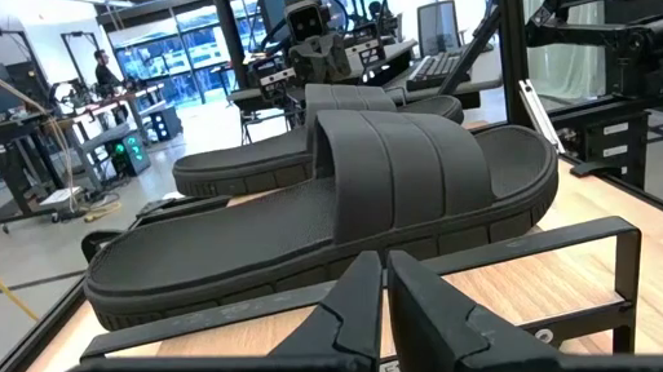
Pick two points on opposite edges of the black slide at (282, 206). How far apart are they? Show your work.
Real span: about 27.1 cm
Edge pixels: (105, 247), (550, 145)
Span in pixels = sqrt((550 - 105)^2 + (247 - 145)^2) = 457 px
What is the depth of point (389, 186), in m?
0.20
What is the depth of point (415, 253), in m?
0.21
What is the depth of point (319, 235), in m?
0.21
